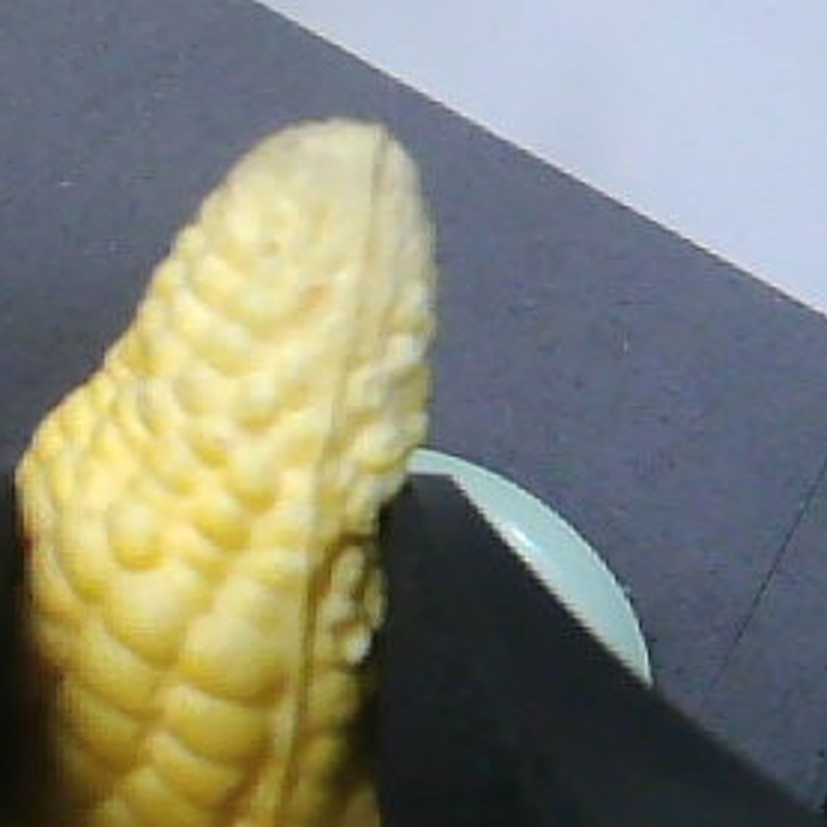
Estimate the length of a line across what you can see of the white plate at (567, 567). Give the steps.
Physical size ≈ 12.5 cm
Edge pixels: (441, 451), (643, 637)
Size in the image = √((643 − 441)² + (637 − 451)²) = 275 px
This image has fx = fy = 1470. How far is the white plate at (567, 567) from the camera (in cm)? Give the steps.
Distance = focal length × physical size / size in the image = 1470 × 12.5 / 275 = 66.8 cm
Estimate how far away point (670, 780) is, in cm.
7.6
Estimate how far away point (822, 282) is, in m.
0.917
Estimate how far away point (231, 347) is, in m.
0.110
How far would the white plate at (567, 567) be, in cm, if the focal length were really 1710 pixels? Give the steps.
Distance = focal length × physical size / size in the image = 1710 × 12.5 / 275 = 77.7 cm
